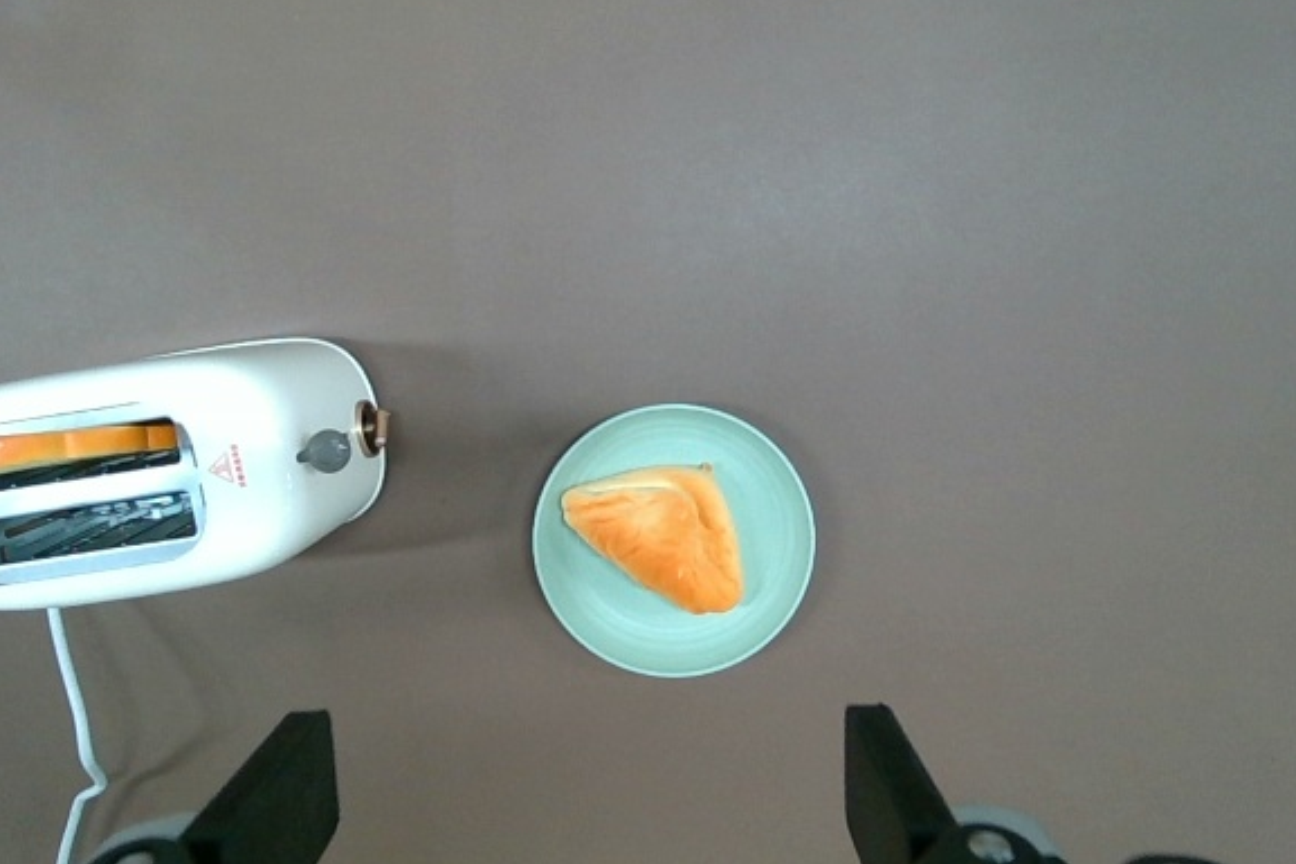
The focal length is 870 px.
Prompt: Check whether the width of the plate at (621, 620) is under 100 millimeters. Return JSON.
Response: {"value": false}

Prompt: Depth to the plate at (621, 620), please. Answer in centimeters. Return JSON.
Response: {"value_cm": 63.3}

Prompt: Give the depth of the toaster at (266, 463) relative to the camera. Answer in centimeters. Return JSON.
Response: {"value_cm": 47.0}

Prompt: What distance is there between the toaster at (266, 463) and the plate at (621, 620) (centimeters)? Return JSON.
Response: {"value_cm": 27.9}

